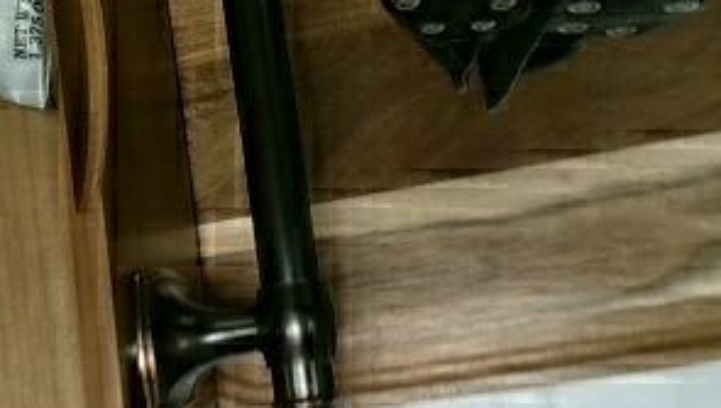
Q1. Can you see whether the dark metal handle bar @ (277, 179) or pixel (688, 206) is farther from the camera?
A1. pixel (688, 206)

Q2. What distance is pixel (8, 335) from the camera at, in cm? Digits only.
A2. 32.1

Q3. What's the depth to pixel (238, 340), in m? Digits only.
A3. 0.259

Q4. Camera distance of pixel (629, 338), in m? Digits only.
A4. 0.316

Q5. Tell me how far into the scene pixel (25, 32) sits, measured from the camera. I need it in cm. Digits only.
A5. 29.6

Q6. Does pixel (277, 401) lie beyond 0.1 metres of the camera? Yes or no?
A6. Yes.

